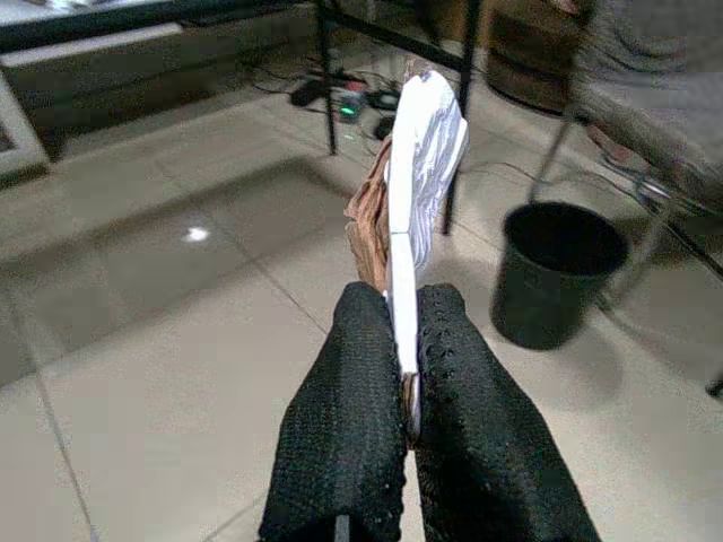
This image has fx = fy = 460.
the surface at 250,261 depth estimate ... 124.1 cm
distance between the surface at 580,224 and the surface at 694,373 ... 39.1 cm
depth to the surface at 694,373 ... 96.5 cm
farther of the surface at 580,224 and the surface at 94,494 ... the surface at 580,224
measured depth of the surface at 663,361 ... 98.6 cm
